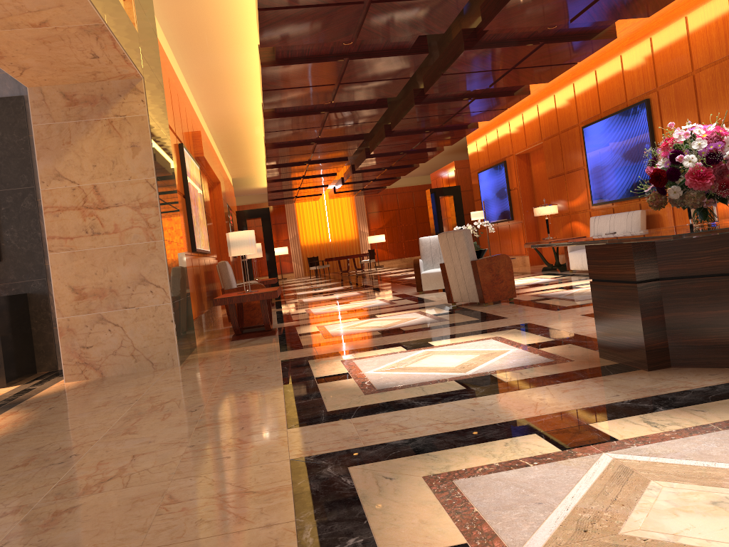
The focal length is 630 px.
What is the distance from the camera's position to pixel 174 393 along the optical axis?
15.1 ft

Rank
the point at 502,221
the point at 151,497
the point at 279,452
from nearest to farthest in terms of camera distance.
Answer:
the point at 151,497 → the point at 279,452 → the point at 502,221

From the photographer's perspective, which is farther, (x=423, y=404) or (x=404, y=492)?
(x=423, y=404)

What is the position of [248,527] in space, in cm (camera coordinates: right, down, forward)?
(-38, 92, 207)

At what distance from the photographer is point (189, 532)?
2.10 m

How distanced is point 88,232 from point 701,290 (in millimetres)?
5030

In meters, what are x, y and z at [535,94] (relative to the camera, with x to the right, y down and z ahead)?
(3.61, -3.25, 13.31)

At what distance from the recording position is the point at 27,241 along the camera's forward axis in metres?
6.75

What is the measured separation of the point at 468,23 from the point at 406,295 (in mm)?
4504

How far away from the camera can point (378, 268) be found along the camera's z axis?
28.6m

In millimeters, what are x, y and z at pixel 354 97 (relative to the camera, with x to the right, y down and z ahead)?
(-163, -2383, 9959)

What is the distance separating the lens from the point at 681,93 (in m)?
8.77

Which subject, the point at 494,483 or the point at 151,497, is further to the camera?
the point at 151,497

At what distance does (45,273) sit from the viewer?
22.2 feet

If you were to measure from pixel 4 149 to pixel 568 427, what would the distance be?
21.3 feet

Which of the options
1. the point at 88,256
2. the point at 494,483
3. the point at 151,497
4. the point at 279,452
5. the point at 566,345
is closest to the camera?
the point at 494,483

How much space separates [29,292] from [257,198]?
23.6 meters

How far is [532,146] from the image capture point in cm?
1376

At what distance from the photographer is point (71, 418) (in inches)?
164

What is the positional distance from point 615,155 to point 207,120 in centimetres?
853

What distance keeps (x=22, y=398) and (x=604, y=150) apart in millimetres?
9367

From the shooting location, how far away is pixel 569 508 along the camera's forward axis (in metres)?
1.91

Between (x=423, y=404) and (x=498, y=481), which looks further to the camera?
(x=423, y=404)
